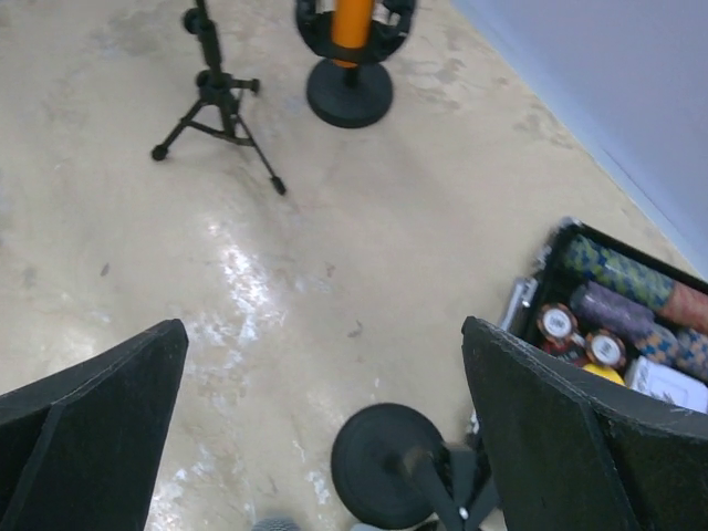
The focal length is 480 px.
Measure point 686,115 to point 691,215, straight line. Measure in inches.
4.5 in.
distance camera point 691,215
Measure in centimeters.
56.1 cm.
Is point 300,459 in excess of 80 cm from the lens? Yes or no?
No.
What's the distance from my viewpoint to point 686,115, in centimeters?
51.8 cm.
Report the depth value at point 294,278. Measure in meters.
0.508 m.
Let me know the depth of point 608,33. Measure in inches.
21.6 in.
